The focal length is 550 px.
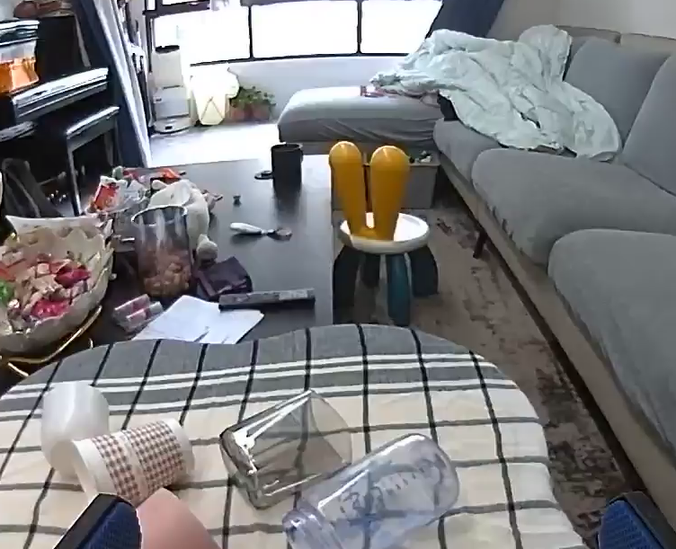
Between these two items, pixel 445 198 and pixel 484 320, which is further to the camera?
pixel 445 198

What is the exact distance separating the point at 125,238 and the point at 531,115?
1.613 metres

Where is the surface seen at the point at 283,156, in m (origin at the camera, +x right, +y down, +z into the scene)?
(-0.150, -0.325, 1.501)

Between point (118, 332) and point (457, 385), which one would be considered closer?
point (457, 385)

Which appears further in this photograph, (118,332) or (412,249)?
(412,249)

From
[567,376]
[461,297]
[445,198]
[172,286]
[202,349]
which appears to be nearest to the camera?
[202,349]

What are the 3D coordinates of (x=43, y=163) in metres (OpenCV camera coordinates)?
(-1.502, -0.599, 2.519)

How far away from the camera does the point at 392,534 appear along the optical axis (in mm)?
349

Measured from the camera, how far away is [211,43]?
4.459m

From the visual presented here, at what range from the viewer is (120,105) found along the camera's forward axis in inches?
122.59

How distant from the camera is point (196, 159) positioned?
3.472m

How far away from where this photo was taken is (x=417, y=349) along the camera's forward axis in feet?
1.992

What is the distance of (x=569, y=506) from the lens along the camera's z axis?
943 millimetres

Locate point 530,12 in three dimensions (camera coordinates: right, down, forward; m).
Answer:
(1.161, -1.670, 3.038)

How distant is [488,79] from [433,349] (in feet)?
6.735

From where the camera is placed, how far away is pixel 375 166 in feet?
4.602

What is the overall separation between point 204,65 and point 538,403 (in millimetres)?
4287

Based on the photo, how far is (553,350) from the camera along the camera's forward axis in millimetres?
1421

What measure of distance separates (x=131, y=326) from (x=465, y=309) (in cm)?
108.2

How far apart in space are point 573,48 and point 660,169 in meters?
1.129

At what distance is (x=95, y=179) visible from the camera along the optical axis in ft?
9.762

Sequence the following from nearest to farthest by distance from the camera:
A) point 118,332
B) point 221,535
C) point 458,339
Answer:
point 221,535 → point 118,332 → point 458,339

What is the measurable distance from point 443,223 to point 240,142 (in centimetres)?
204.9
